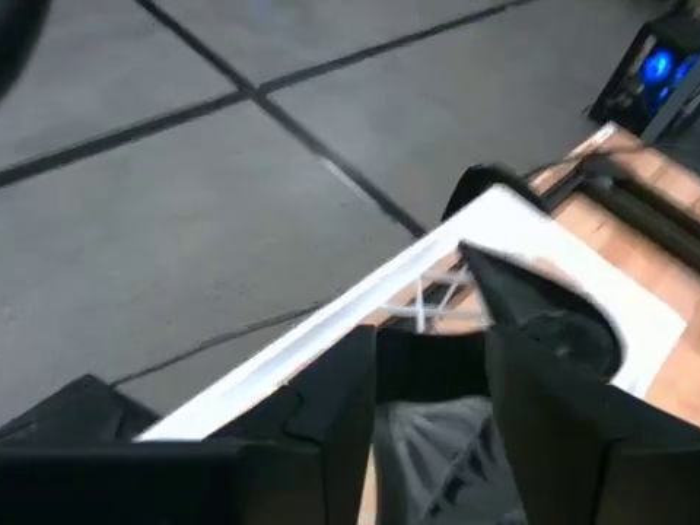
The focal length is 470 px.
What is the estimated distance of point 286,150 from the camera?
6.003 feet

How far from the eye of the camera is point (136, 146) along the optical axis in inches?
68.29

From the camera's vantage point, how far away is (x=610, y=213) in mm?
537

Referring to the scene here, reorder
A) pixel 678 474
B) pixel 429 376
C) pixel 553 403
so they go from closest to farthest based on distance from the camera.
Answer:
pixel 678 474 → pixel 553 403 → pixel 429 376

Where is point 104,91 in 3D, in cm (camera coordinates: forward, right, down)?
(189.6, -94.0, -65.9)

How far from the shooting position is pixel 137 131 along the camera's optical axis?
5.855 ft

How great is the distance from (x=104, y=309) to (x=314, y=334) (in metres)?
1.282

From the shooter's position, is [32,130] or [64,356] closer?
[64,356]

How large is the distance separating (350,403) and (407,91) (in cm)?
228.9

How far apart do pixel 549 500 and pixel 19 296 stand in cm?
154.6

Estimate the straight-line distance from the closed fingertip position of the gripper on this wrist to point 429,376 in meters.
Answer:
0.089

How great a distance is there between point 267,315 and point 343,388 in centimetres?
133.2

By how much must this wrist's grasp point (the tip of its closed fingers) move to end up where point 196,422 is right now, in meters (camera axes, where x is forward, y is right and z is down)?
(0.086, -0.081, 0.044)

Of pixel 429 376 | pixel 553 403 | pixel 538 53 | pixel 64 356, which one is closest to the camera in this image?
pixel 553 403

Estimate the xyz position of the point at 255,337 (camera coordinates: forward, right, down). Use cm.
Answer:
(132.9, -25.6, 20.8)

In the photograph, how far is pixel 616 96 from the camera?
6.975ft

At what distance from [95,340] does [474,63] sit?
2.166 meters

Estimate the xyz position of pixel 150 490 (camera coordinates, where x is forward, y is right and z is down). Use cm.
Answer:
(3.7, -1.5, 1.8)

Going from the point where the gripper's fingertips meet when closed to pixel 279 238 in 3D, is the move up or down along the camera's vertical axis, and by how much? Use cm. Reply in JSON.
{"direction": "up", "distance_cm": 9.8}

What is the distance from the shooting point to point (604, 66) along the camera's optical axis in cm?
266.3

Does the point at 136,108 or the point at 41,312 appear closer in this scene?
the point at 41,312

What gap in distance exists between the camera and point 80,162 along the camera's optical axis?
1.656 m

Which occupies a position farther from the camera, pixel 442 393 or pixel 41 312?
pixel 41 312

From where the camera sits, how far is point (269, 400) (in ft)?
0.232

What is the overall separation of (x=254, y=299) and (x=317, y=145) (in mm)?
751

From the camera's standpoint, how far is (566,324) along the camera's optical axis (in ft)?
0.706

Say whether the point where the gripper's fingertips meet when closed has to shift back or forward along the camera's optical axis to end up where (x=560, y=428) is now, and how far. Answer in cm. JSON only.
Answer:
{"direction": "back", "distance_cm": 4.1}
